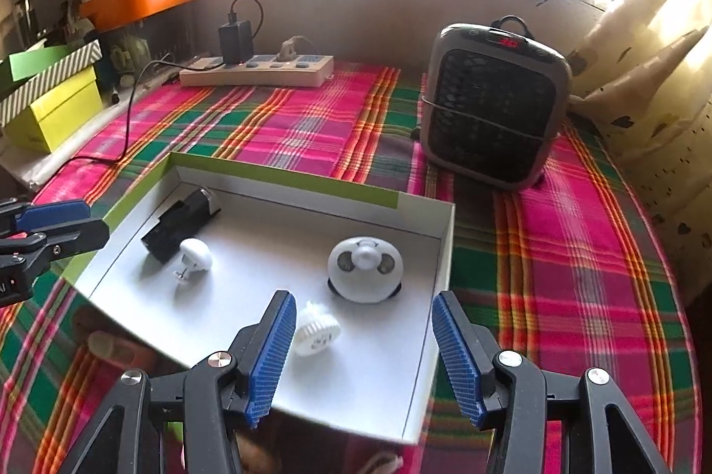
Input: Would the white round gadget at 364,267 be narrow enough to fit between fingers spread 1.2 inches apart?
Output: no
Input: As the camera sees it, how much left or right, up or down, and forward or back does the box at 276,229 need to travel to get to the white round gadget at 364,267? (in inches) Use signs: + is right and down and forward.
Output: +2.5, +0.8, -1.7
